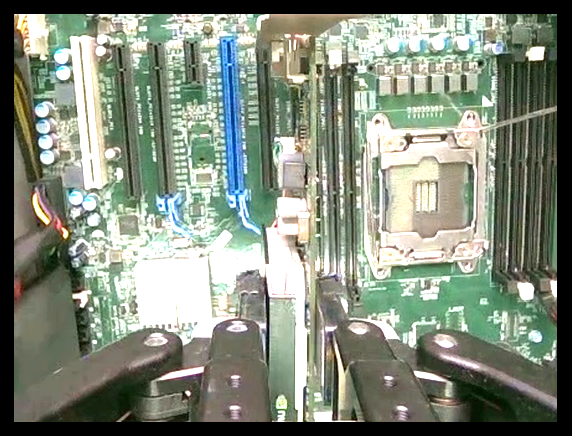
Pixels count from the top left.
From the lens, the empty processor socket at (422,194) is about 298 millimeters away.
